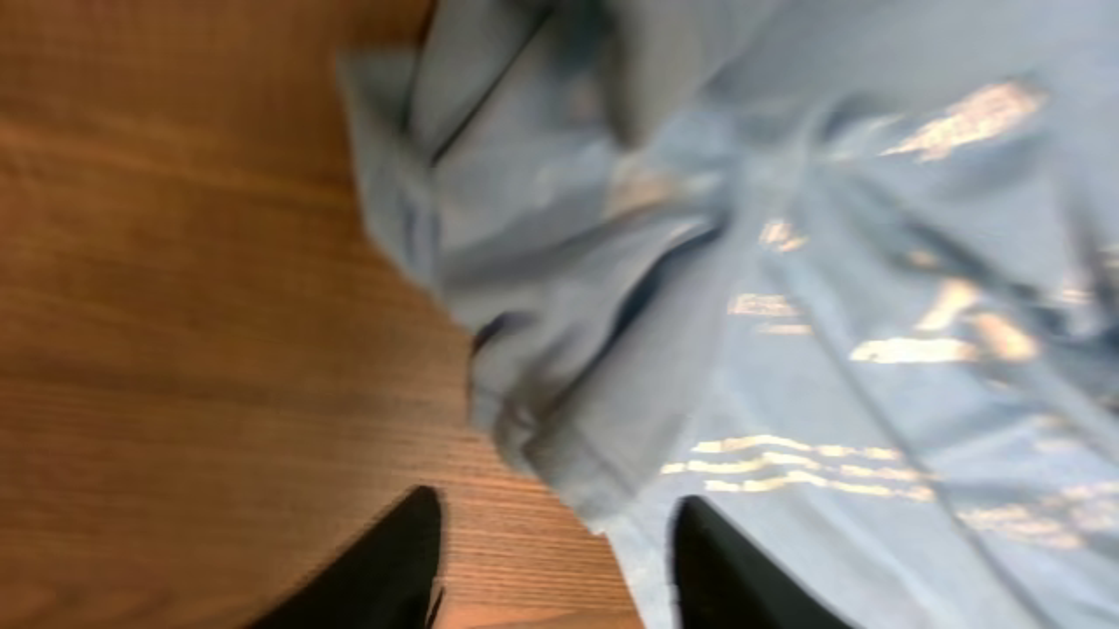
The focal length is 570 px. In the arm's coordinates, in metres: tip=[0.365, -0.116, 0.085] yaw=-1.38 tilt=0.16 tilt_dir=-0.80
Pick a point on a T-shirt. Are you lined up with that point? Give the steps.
T-shirt: at (747, 210)
Spot straight below the gripper: (521, 320)
Gap right in the picture ≈ 0.070 m
Gap up in the picture ≈ 0.034 m
Picture right, in the arm's axes = (cos(yaw), sin(yaw)) = (cos(-1.38), sin(-1.38)) = (0.190, -0.982)
Picture up, in the arm's axes = (-sin(yaw), cos(yaw)) = (0.982, 0.190)
Move = gap right * picture right + gap up * picture up = 0.070 * (0.190, -0.982) + 0.034 * (0.982, 0.190) = (0.047, -0.062) m
New position = tip + move = (0.365, -0.116) + (0.047, -0.062) = (0.412, -0.178) m
Length of the move = sqrt(0.047^2 + (-0.062)^2) = 0.078 m
Lined up (within 0.02 m)? 0.078 >= 0.02, so no
